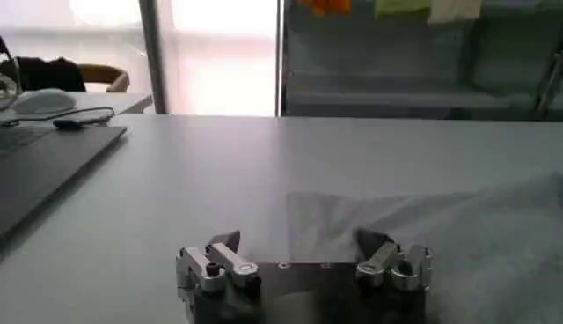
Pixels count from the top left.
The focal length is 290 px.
The camera sees the spot at (297, 190) at a depth of 325 mm.
Looking through the camera, the spot at (500, 294) is about 200 mm away.
The range from the camera to the spot at (3, 153) is 351 mm.
Judging by eye, the spot at (145, 112) is 1737 mm from the camera.
